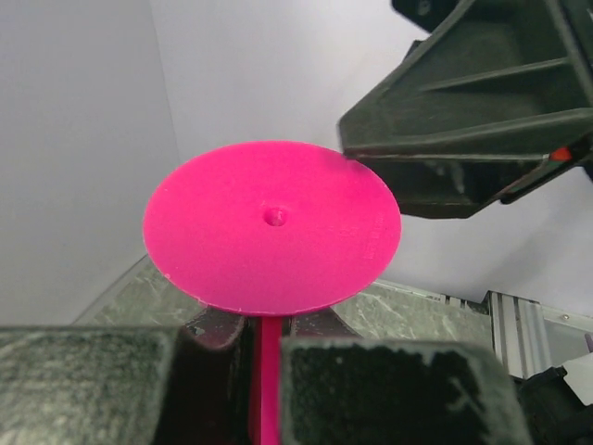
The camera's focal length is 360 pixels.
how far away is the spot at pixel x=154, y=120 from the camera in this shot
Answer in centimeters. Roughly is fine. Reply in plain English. The distance between the lens and the spot at pixel x=154, y=120 is 73 centimeters.
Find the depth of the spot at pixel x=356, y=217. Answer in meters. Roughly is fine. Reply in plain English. The distance from the camera to the spot at pixel x=356, y=217 is 0.10 meters.
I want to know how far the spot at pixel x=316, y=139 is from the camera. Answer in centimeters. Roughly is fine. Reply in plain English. From the lens, the spot at pixel x=316, y=139 is about 68 centimeters away.
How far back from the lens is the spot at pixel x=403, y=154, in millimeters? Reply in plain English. From where the picture was taken, the spot at pixel x=403, y=154 is about 119 millimeters away.
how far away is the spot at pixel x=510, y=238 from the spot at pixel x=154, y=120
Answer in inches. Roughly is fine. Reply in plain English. A string stretched from the spot at pixel x=154, y=120 to the spot at pixel x=510, y=238 would measure 28 inches.
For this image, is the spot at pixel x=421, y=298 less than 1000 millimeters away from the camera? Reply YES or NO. YES
